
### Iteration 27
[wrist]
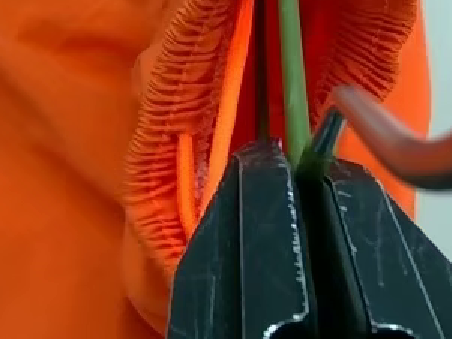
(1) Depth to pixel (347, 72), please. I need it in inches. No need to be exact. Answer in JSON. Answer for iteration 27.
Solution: {"estimate_in": 5}

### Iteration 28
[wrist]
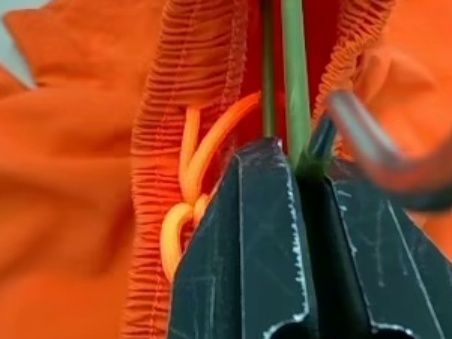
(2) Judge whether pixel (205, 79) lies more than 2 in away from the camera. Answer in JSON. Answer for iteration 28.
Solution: {"estimate": true}
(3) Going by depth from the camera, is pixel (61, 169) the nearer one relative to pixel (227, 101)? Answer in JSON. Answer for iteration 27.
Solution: {"estimate": false}
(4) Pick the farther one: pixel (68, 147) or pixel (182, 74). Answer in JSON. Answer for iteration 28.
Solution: {"estimate": "pixel (68, 147)"}
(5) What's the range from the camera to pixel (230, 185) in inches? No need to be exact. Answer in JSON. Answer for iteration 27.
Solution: {"estimate_in": 3}
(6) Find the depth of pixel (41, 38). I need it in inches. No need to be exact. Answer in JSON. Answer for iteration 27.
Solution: {"estimate_in": 9}
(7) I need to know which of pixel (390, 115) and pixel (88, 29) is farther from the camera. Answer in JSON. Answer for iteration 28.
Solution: {"estimate": "pixel (88, 29)"}
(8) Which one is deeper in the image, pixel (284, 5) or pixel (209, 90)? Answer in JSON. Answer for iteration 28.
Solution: {"estimate": "pixel (209, 90)"}
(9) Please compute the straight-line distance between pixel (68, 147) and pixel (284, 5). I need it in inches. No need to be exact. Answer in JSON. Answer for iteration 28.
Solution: {"estimate_in": 6}
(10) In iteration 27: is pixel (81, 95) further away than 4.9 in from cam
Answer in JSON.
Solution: {"estimate": true}
